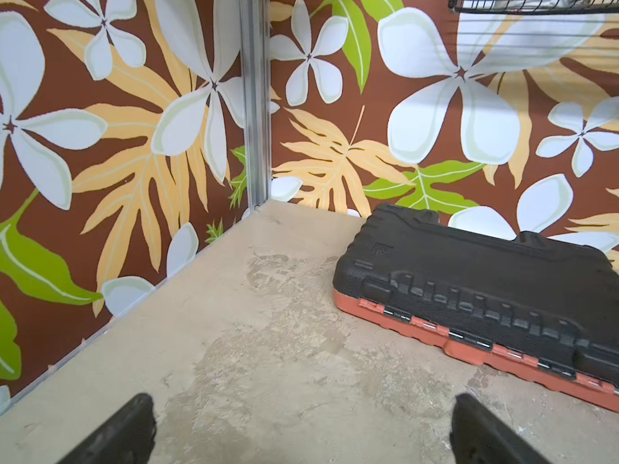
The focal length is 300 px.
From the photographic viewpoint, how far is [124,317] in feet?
1.019

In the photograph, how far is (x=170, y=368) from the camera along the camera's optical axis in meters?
0.262

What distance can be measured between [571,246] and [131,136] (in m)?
0.518

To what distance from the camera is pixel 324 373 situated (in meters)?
0.265

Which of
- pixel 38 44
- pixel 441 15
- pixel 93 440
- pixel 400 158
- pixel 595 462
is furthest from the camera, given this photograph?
pixel 400 158

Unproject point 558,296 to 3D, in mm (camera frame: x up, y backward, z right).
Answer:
(-55, -274, 223)

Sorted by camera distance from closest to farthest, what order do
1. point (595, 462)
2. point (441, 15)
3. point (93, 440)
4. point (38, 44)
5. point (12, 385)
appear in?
point (93, 440) < point (595, 462) < point (38, 44) < point (12, 385) < point (441, 15)

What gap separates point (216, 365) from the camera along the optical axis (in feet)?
0.880

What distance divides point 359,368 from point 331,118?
39.2 cm

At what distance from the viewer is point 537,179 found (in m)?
0.458

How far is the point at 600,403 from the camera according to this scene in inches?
9.60

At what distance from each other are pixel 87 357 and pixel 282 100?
0.453 metres

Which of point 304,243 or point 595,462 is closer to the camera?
point 595,462

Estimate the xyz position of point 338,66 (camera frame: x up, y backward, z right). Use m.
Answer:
(0.245, -0.489, 0.046)

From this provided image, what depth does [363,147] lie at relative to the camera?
1.732 ft

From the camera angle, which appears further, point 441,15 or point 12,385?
point 441,15

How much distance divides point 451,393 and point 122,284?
377mm

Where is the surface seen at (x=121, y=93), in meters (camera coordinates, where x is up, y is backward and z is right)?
(0.136, -0.321, -0.200)

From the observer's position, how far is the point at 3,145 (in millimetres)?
237

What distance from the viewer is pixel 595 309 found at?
0.262 meters

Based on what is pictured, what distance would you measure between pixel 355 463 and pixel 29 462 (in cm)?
22.1

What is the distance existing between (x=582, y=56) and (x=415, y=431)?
46.2 centimetres

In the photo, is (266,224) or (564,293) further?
(266,224)
